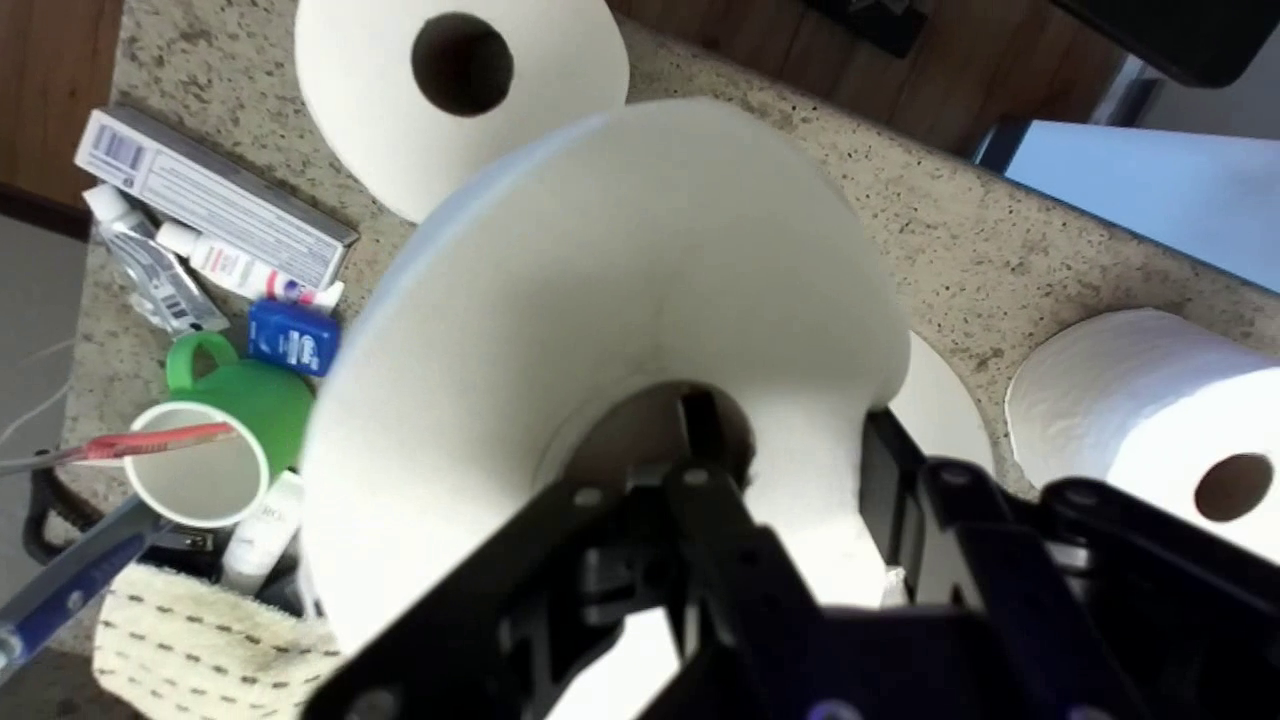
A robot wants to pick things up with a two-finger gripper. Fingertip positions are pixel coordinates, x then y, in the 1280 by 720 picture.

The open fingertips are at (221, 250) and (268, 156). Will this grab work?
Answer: Yes

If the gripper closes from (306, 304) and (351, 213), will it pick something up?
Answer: No

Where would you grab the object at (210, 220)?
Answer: [[222, 249], [264, 157]]

